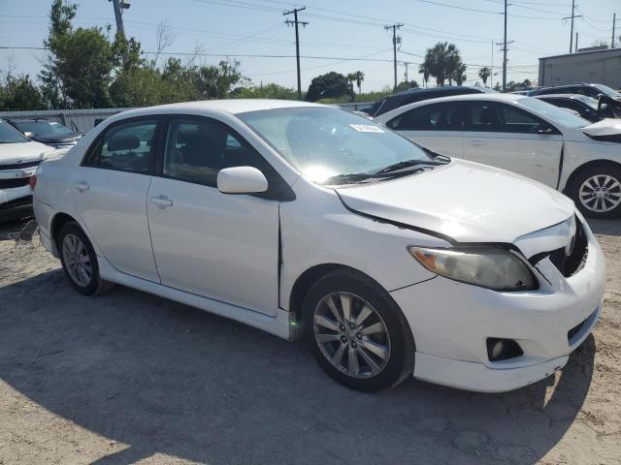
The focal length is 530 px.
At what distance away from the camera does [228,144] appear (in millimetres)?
3502

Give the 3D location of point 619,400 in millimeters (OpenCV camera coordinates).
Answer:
(1637, 892, 2818)

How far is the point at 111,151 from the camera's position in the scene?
4.32 m

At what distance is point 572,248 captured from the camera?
2996 millimetres

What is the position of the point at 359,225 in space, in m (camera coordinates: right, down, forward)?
(0.26, -0.04, 2.78)

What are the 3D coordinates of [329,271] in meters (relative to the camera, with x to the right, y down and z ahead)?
(0.11, 0.22, 2.96)

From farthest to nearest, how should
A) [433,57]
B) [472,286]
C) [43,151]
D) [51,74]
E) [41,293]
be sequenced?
[433,57] > [51,74] > [43,151] > [41,293] > [472,286]

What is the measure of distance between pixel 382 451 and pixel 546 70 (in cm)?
3679

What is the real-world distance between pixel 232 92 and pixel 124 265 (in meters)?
50.1

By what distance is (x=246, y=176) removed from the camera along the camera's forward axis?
3.05 meters

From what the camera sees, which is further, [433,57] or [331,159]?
[433,57]

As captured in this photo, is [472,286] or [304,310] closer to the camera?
[472,286]

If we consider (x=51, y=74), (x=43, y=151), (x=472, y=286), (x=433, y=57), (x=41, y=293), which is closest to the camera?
(x=472, y=286)

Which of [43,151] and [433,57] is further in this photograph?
[433,57]

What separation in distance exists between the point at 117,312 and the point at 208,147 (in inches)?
67.9

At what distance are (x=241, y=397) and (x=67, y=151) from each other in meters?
3.04

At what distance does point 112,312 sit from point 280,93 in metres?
58.7

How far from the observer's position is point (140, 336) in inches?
156

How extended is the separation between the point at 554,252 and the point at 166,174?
2.56 m

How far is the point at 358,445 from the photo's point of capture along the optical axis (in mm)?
2604

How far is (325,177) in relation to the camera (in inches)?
125

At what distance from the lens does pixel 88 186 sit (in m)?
4.31

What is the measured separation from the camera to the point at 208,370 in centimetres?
341
